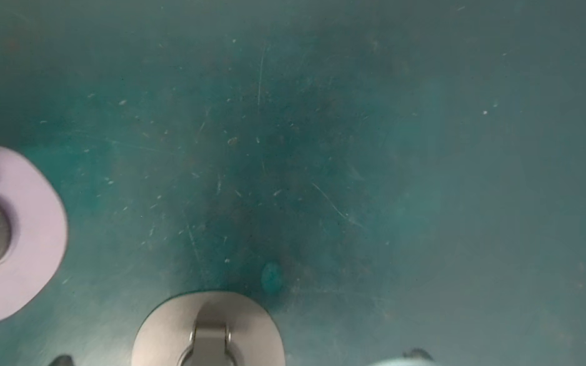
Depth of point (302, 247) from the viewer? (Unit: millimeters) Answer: 240 millimeters
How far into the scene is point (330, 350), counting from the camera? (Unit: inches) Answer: 10 inches
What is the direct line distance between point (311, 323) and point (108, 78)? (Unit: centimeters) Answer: 17 centimeters
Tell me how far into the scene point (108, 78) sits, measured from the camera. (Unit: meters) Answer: 0.22 meters
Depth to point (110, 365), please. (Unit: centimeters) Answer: 22 centimeters
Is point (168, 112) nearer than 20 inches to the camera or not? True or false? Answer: true
